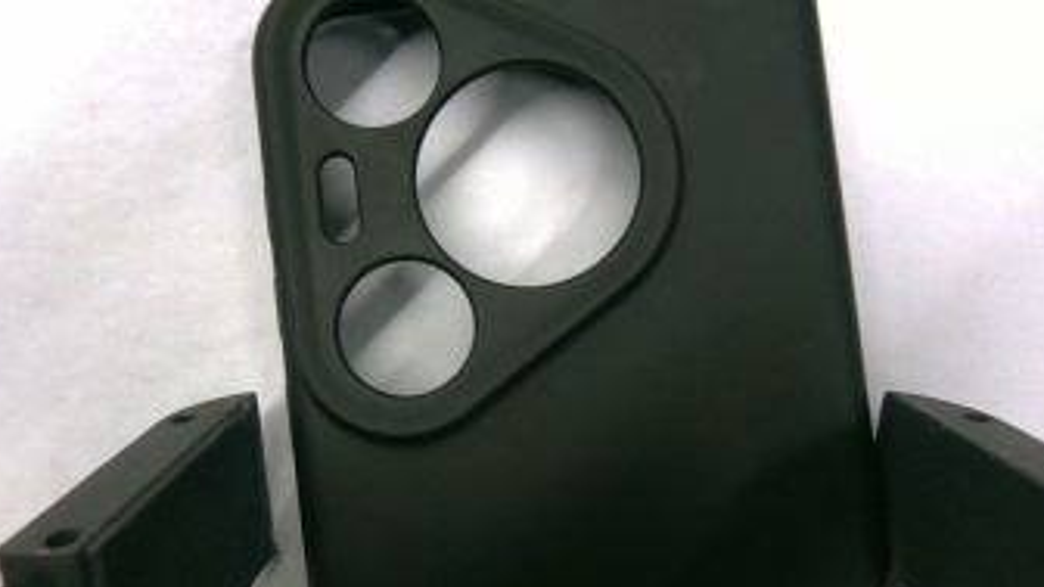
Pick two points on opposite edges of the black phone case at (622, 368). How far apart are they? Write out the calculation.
Real span ≈ 7.0 cm
Edges: (292, 404), (855, 344)
Span in the image = √((855 - 292)² + (404 - 344)²) = 566 px
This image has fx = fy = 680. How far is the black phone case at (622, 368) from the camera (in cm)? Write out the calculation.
Distance from the camera = focal length × real span / span in the image = 680 × 7.0 / 566 = 8.4 cm
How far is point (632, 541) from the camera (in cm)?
8.2
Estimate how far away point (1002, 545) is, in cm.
6.6
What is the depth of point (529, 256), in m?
0.097
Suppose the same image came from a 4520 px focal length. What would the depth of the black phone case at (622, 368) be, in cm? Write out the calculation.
Distance from the camera = focal length × real span / span in the image = 4520 × 7.0 / 566 = 55.9 cm
